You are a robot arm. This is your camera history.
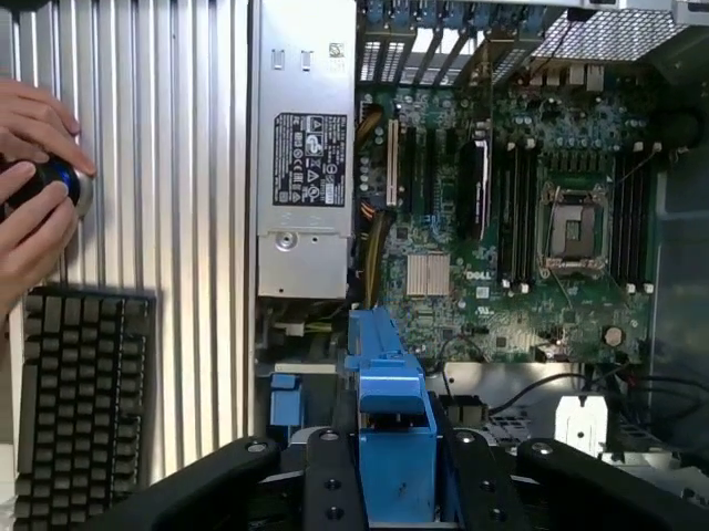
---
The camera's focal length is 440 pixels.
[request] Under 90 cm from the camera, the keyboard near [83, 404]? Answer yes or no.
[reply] Yes
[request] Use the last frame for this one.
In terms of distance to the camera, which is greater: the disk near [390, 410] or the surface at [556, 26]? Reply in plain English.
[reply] Given the disk near [390, 410] and the surface at [556, 26], the farther one from the lens is the surface at [556, 26].
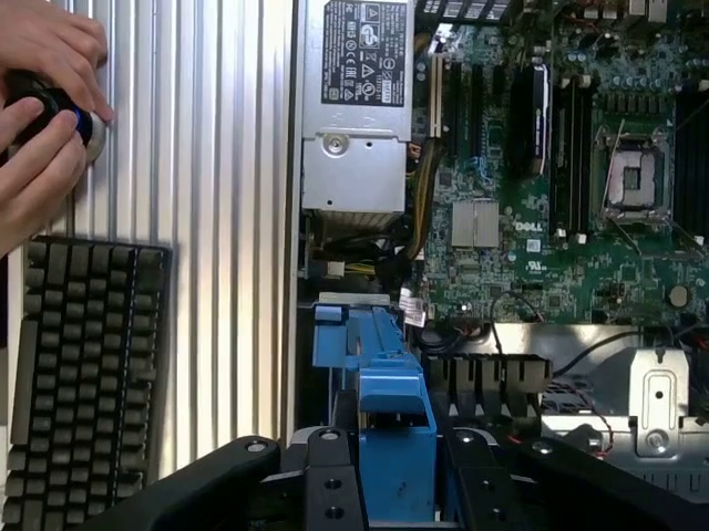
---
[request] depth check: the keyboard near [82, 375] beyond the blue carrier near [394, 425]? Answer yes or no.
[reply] Yes
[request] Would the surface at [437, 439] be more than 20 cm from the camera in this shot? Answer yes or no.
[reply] No
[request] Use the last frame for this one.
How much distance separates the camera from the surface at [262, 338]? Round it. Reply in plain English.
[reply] The photo places the surface at [262, 338] at a depth of 44 cm.
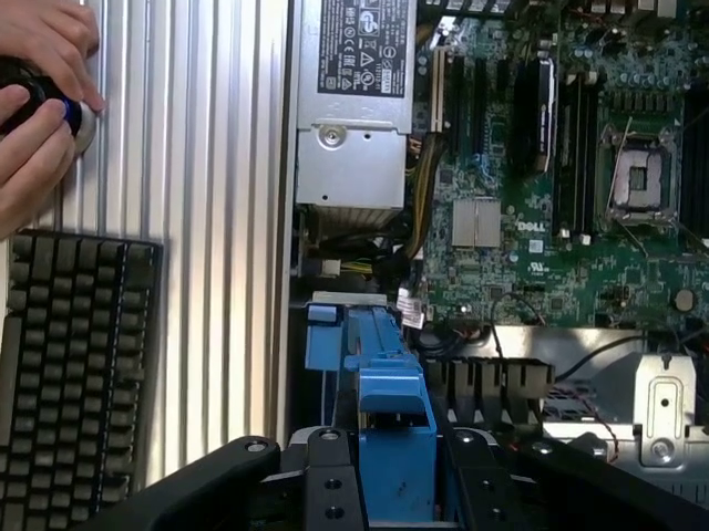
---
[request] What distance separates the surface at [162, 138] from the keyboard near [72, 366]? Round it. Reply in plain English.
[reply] The distance of the surface at [162, 138] from the keyboard near [72, 366] is about 22 cm.
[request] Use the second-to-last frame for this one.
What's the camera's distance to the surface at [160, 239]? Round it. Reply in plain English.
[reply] In camera coordinates, the surface at [160, 239] has a depth of 43 cm.
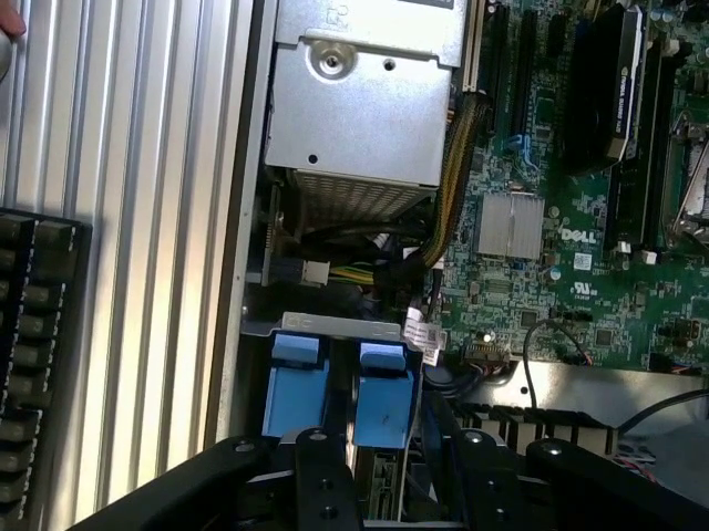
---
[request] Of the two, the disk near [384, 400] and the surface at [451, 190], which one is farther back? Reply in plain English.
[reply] Seen from the camera, of the disk near [384, 400] and the surface at [451, 190] the further one is the surface at [451, 190].
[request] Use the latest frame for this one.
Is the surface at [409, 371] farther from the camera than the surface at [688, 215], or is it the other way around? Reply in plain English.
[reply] Depth comparison of the surface at [409, 371] and the surface at [688, 215]: the farther is the surface at [688, 215].
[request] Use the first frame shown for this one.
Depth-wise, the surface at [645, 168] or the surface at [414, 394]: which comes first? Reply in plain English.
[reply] Of the surface at [645, 168] and the surface at [414, 394], the one in front from the camera's view is the surface at [414, 394].
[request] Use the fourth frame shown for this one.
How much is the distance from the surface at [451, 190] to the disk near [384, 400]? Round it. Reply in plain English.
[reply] Measured point to point, the surface at [451, 190] and the disk near [384, 400] are 12 cm apart.
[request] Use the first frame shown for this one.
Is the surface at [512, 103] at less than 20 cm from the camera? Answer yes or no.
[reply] No
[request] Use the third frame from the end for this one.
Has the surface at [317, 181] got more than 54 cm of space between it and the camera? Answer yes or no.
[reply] No
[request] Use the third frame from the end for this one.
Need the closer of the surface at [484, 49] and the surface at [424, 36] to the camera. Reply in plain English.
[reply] Comparing the surface at [484, 49] with the surface at [424, 36], the nearer to the camera is the surface at [424, 36].
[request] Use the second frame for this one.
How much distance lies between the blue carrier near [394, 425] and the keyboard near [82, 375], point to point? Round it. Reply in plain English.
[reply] The 3D distance between the blue carrier near [394, 425] and the keyboard near [82, 375] comes to 38 cm.
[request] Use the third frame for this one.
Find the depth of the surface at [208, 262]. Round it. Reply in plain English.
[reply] The surface at [208, 262] has a depth from the camera of 42 cm.
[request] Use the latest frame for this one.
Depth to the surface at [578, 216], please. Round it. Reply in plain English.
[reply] The scene depth at the surface at [578, 216] is 31 cm.
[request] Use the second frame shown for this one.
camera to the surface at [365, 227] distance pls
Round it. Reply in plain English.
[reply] The surface at [365, 227] appears at a camera distance of 34 cm.
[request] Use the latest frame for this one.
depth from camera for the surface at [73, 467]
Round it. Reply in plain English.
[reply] The z-distance from the camera to the surface at [73, 467] is 31 cm.
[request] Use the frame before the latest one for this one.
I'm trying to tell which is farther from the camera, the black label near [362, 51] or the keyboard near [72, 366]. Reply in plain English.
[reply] In terms of distance to the camera, between the black label near [362, 51] and the keyboard near [72, 366] the larger belongs to the keyboard.
